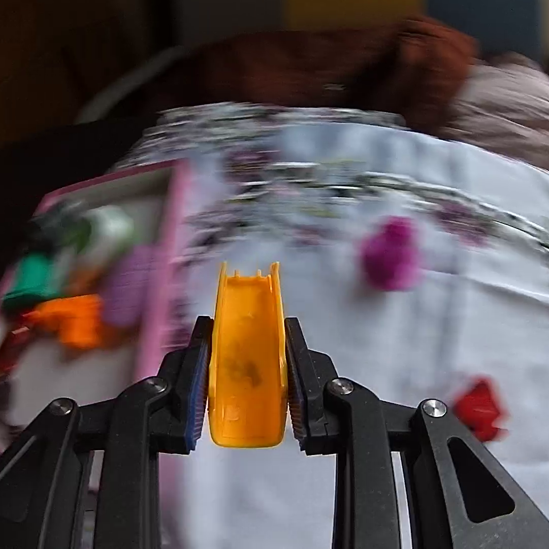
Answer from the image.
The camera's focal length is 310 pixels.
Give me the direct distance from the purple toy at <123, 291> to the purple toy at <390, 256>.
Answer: Approx. 191 mm
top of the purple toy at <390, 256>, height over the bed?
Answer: Approx. 39 mm
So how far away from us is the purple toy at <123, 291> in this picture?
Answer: Approx. 210 mm
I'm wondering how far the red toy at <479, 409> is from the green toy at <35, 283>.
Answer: Approx. 359 mm
